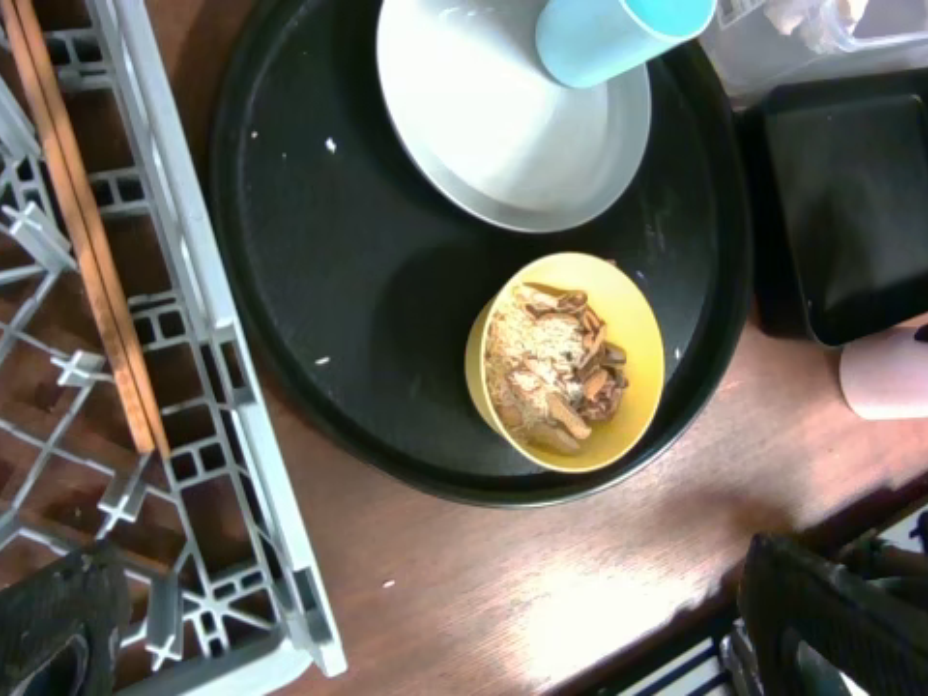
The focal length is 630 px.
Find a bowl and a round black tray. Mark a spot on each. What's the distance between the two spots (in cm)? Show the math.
Bowl: pixel (573, 271), depth ≈ 36.4 cm
Round black tray: pixel (366, 269), depth ≈ 35.2 cm
Difference across the image ≈ 11.8 cm
Depth difference = 36.4 − 35.2 = 1.2 cm
Straight-line distance = √(difference across the image² + depth difference²) = √(11.8² + 1.2²) = 11.9 cm
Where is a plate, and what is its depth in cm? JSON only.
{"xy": [524, 145], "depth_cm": 39.3}
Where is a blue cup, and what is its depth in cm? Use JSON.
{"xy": [602, 37], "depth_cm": 34.2}
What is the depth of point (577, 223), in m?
0.390
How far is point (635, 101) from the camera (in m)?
0.416
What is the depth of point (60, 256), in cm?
26.1
